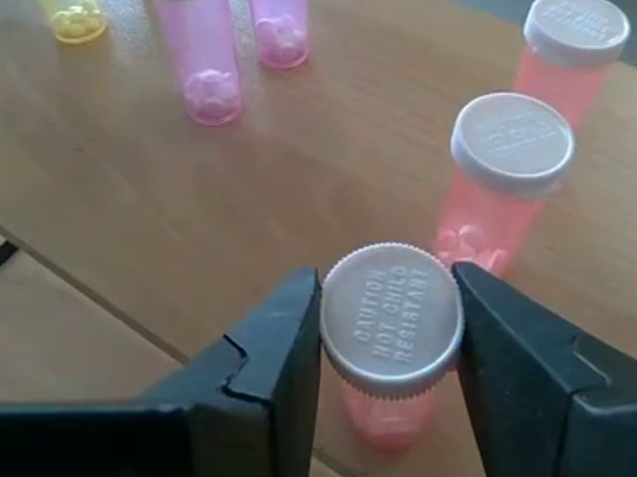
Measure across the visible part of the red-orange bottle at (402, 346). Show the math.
Actual span ≈ 2.2 cm
Edges: (324, 346), (458, 346)
Span in pixels = 458 − 324 = 134 px
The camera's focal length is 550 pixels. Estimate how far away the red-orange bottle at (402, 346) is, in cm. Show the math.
Distance from the camera = focal length × actual span ÷ span in pixels = 550 × 2.2 ÷ 134 = 9.0 cm
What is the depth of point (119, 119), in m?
0.207
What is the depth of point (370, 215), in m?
0.183
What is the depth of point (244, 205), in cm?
18.4
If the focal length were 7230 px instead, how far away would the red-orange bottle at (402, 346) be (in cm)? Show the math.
Distance from the camera = focal length × actual span ÷ span in pixels = 7230 × 2.2 ÷ 134 = 118.7 cm
